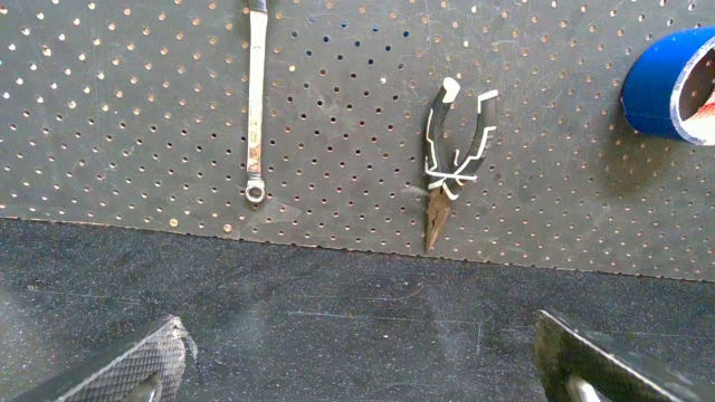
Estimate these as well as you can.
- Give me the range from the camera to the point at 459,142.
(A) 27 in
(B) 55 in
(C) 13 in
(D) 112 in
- (C)
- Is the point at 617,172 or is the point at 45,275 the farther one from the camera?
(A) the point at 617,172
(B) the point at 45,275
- (A)
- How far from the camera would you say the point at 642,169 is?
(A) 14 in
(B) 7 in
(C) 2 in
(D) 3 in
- (A)
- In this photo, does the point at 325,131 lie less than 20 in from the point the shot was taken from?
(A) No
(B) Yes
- (B)
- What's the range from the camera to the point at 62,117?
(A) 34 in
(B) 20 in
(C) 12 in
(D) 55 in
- (C)
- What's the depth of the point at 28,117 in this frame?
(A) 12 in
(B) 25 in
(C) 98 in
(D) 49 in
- (A)
